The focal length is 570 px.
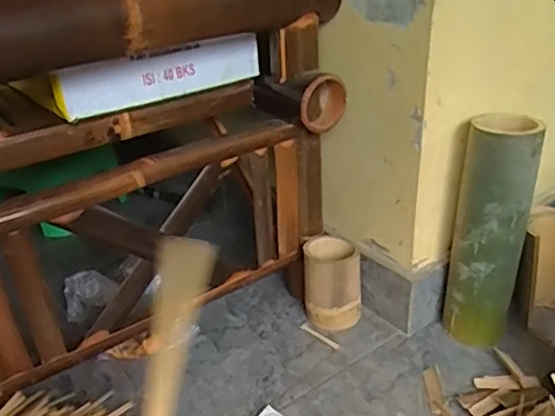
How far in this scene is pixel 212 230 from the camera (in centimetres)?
119.8

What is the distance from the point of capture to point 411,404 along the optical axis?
74.4 cm

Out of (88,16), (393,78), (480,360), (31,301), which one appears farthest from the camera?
(480,360)

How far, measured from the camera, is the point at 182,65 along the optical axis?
74.6cm

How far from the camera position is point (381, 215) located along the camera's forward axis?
86.5cm

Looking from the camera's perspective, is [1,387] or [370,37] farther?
[370,37]

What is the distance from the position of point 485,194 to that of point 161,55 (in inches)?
17.97

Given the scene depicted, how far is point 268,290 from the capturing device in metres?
1.000

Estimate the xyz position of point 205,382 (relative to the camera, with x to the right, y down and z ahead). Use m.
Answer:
(-0.102, 0.246, 0.804)

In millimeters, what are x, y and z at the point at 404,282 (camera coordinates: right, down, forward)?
(189, 111, 846)

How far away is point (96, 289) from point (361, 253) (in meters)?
0.439

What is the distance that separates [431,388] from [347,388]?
0.113 metres

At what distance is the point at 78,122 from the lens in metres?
0.693

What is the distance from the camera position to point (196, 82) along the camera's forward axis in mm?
770

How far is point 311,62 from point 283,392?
1.498ft

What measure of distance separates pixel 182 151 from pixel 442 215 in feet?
1.254

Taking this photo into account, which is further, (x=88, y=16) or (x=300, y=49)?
(x=300, y=49)

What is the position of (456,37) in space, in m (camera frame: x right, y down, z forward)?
(0.225, -0.214, 0.720)

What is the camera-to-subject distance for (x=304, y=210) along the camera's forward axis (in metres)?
0.883

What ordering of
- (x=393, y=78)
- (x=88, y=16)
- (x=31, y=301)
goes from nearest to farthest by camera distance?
1. (x=88, y=16)
2. (x=31, y=301)
3. (x=393, y=78)

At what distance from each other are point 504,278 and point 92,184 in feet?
1.848

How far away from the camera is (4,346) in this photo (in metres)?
0.643

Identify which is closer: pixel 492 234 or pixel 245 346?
pixel 492 234
